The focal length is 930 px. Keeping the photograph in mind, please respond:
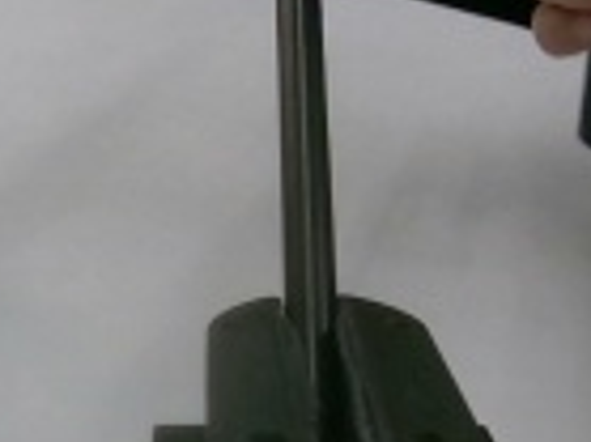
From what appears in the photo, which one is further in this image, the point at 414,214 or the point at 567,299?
the point at 414,214

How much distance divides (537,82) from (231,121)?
0.182 m

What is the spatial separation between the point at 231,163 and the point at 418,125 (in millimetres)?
103

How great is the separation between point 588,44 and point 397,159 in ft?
0.429

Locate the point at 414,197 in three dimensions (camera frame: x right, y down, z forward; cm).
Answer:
(4.6, -0.8, 37.4)

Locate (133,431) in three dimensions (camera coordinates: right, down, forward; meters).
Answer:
(-0.043, 0.056, 0.238)

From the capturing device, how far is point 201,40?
1.526ft

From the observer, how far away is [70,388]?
0.246 meters

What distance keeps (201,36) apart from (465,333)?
0.234 metres

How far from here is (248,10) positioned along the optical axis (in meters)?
0.513

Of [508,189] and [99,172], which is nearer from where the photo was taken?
[99,172]

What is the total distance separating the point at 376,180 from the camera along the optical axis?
0.380 metres

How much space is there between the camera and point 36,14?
0.455 m

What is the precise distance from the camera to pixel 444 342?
0.298 metres

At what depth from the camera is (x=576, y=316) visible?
32.5 cm

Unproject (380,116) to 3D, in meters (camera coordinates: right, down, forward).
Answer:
(0.038, -0.046, 0.431)

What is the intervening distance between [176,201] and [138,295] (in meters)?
0.059

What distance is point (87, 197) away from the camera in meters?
0.329

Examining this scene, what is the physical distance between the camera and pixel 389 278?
1.063 ft

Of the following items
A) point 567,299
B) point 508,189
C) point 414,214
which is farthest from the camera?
point 508,189

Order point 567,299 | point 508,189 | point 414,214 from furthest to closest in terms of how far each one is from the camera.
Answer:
1. point 508,189
2. point 414,214
3. point 567,299

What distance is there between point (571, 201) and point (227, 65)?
168mm
